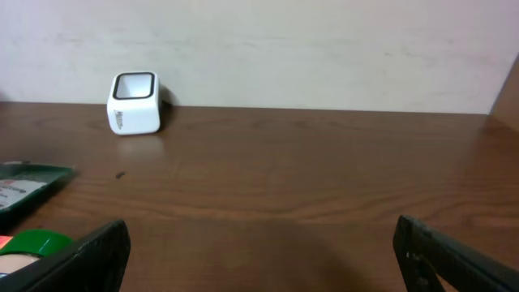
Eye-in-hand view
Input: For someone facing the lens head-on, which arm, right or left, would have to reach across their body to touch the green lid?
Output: Left.
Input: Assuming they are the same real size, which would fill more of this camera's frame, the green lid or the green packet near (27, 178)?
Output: The green lid.
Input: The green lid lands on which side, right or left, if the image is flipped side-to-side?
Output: Right.
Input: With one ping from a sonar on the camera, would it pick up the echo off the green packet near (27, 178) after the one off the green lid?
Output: Yes.
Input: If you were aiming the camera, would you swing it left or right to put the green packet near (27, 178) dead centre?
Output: Left.
